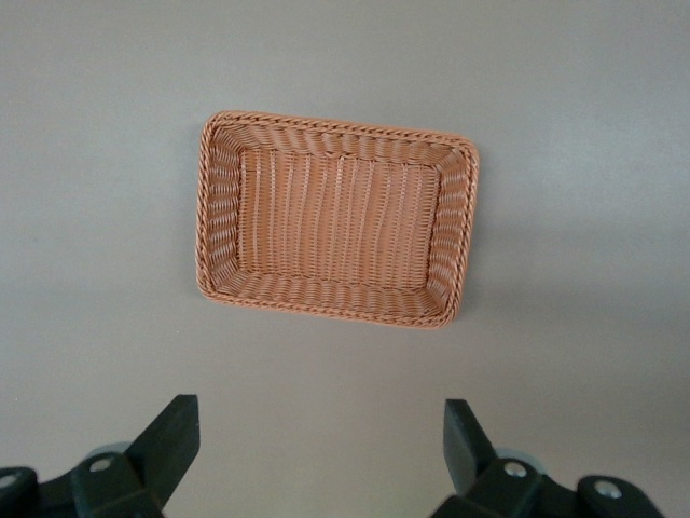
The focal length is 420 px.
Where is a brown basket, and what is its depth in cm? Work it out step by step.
Position in the image: (331, 218)
Edge pixels: (198, 204), (469, 234)
Size in pixels = √((469 - 198)² + (234 - 204)²) = 273 px
True size ≈ 34.2 cm
Distance = focal length · true size / size in pixels = 420 · 34.2 / 273 = 52.6 cm
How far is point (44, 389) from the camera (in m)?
0.649
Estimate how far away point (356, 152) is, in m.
0.553
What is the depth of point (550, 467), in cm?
63.6
